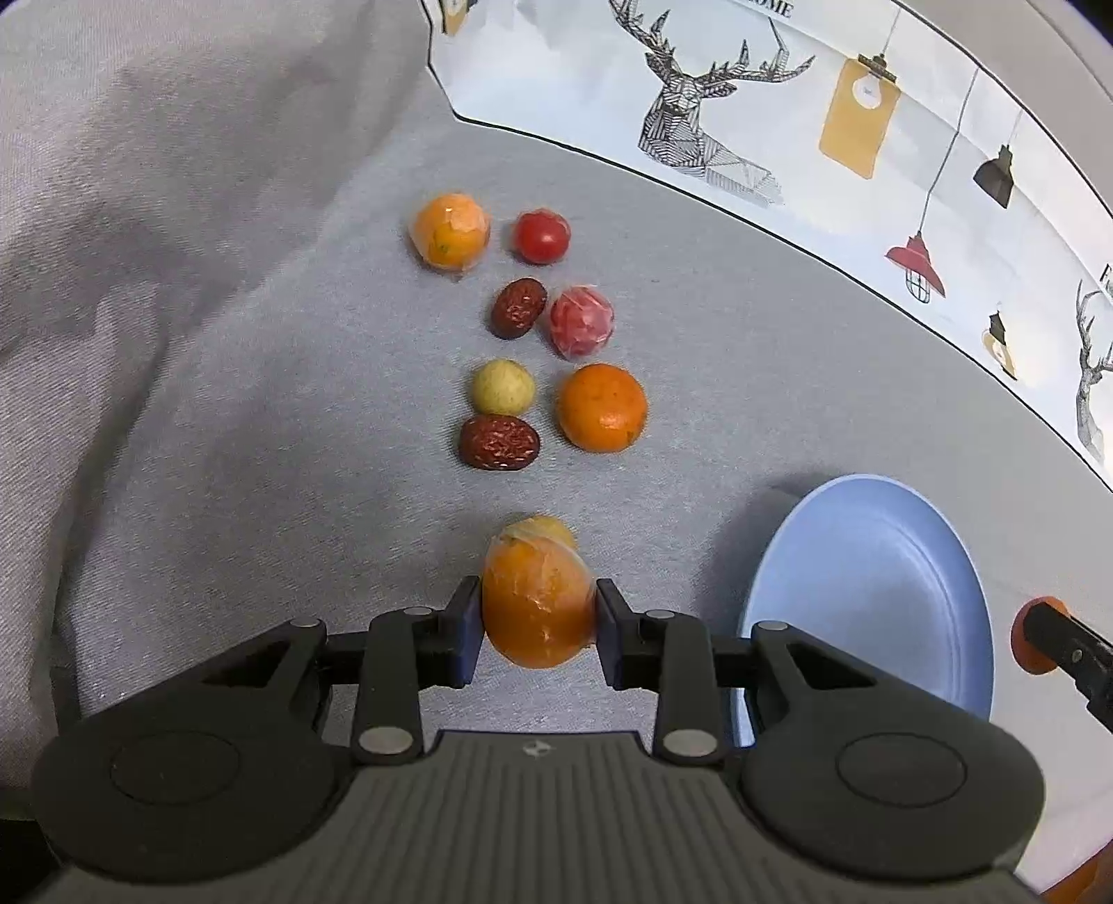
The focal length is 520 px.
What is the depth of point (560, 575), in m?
0.13
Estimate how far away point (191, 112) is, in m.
0.12
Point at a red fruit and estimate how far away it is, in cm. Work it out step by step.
Location: (581, 318)
Opposite edges: (565, 290), (595, 351)
Size in the image = √((595 − 565)² + (351 − 290)²) = 68 px
Real size ≈ 3.1 cm
Distance = focal length × real size / size in the image = 520 × 3.1 / 68 = 23.7 cm
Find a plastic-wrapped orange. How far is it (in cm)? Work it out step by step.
Location: (539, 588)
Opposite edges: (482, 592), (594, 592)
Size in the image = 594 − 482 = 112 px
Real size ≈ 3.0 cm
Distance = focal length × real size / size in the image = 520 × 3.0 / 112 = 13.9 cm
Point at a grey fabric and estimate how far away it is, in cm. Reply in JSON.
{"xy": [234, 362], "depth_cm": 19.9}
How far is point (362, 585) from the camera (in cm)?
18.0
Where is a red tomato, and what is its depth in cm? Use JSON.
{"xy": [542, 233], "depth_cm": 24.3}
